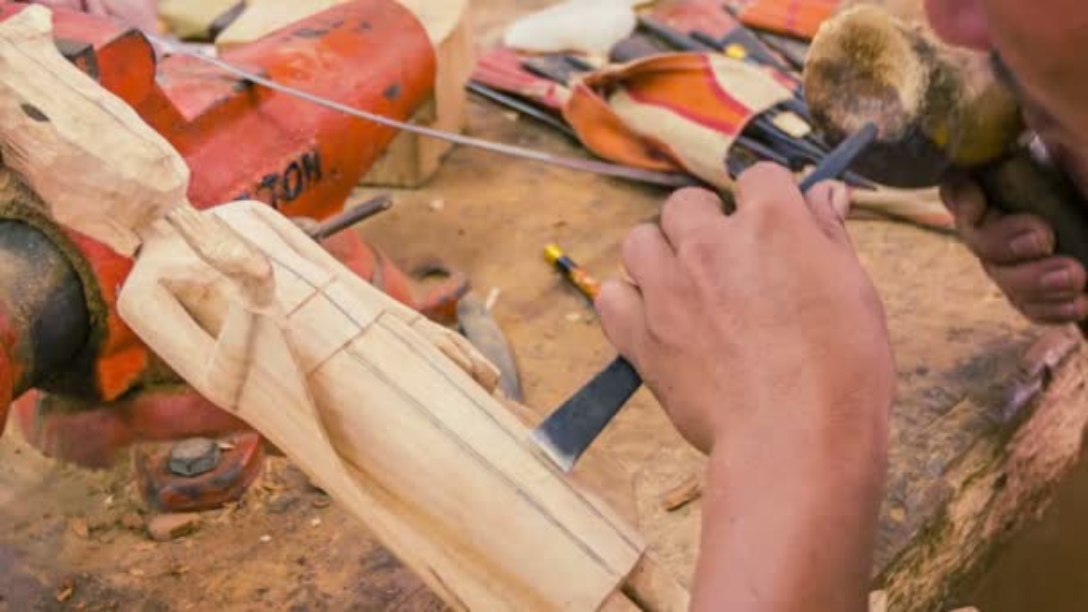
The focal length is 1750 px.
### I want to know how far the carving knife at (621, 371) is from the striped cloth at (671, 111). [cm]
47.1

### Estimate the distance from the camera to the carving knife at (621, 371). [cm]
65.6

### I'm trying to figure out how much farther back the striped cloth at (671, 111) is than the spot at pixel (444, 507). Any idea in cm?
47.0

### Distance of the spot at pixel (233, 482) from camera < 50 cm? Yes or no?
no

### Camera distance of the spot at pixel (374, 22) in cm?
96.9

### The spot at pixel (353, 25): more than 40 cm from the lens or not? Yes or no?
yes

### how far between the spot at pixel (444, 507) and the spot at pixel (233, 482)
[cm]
20.8

